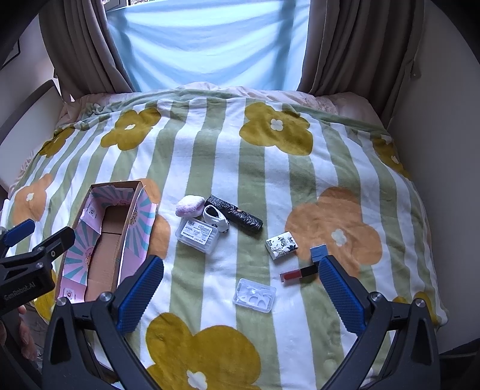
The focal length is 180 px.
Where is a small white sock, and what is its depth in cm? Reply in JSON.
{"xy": [216, 219], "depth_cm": 40.0}
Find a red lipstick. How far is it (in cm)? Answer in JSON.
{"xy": [297, 273], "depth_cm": 35.9}
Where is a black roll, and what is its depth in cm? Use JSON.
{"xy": [237, 213], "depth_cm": 42.5}
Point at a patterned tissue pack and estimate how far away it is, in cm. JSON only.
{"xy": [282, 244], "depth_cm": 39.0}
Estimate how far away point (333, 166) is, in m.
0.46
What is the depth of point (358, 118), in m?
0.61
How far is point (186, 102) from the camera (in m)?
0.62
